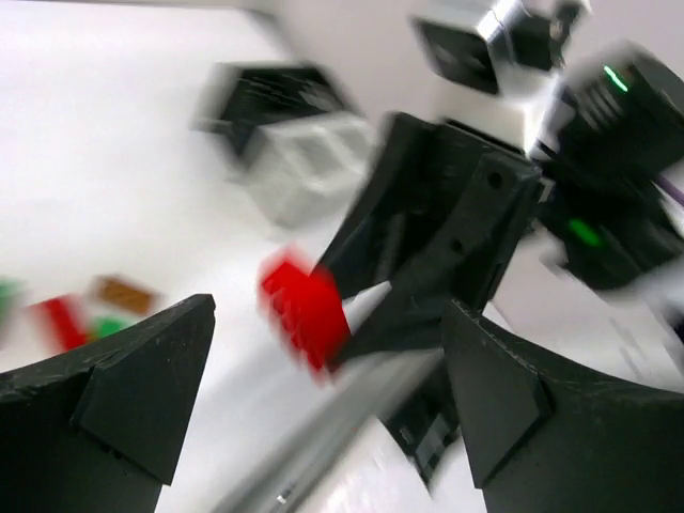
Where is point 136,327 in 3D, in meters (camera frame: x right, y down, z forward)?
(-0.054, 0.018, 0.110)

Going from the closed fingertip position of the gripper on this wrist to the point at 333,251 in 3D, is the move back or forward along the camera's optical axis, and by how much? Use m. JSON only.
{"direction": "forward", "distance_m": 0.061}

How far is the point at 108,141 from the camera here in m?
0.559

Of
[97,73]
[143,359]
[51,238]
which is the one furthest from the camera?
[97,73]

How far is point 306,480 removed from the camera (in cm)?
49.8

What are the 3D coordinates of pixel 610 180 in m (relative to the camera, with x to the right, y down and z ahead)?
(0.148, -0.044, 0.229)

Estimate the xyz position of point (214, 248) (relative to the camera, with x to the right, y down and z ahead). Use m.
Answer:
(-0.174, -0.016, 0.572)

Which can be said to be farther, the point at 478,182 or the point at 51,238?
the point at 51,238

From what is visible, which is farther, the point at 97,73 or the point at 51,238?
the point at 97,73

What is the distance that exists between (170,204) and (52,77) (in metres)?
0.232

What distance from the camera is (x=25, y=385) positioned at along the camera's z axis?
0.069m

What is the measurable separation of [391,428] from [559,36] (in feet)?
1.713

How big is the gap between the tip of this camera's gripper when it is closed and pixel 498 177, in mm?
95

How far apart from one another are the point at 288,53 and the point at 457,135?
2.737 feet

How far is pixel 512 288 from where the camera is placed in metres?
0.811

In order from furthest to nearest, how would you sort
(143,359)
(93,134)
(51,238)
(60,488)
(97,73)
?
1. (97,73)
2. (93,134)
3. (51,238)
4. (143,359)
5. (60,488)

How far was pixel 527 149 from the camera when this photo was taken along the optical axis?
198 millimetres

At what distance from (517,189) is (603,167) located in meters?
0.089

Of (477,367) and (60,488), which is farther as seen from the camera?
(477,367)

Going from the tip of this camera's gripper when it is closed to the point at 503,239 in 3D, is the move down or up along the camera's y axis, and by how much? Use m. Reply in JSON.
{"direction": "up", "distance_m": 0.026}

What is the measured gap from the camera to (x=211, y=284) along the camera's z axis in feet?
1.784

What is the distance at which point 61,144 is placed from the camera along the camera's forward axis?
0.519 m

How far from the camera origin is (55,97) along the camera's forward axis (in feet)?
1.791

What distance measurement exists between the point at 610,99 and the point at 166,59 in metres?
0.691

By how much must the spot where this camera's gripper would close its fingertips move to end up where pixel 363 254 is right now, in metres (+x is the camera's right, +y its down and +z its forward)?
(0.017, -0.019, 0.070)

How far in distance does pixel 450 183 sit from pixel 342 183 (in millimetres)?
383

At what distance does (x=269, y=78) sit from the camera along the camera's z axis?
0.612 m
